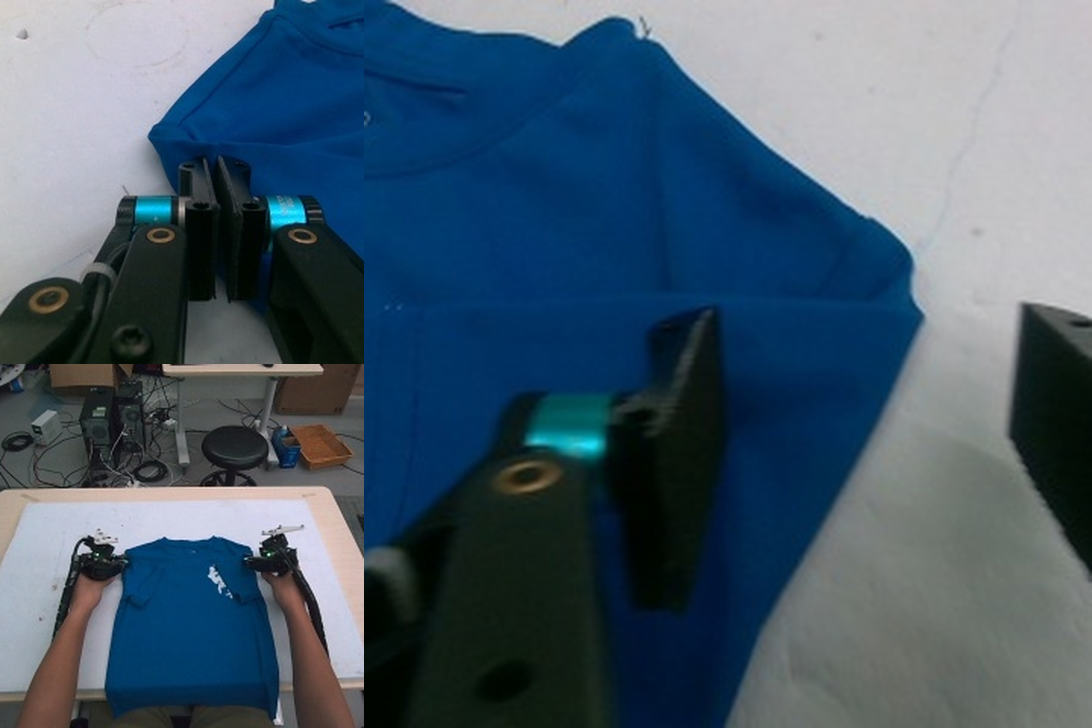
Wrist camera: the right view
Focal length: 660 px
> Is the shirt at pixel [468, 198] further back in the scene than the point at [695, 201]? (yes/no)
Yes.
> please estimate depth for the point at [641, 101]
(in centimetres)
14.2 cm.
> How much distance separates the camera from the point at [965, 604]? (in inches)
3.8 in.
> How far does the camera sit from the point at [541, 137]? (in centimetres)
14.3 cm.
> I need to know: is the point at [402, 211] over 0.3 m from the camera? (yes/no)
No.
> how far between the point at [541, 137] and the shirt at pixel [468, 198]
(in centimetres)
2.0 cm.
